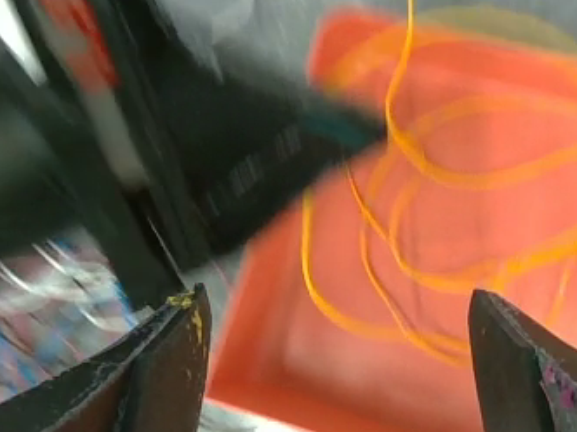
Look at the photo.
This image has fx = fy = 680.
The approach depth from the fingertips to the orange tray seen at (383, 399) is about 7.7 centimeters.
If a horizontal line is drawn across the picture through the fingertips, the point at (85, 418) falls below it.
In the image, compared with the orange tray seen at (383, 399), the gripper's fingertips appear higher.
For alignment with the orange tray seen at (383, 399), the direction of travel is right.
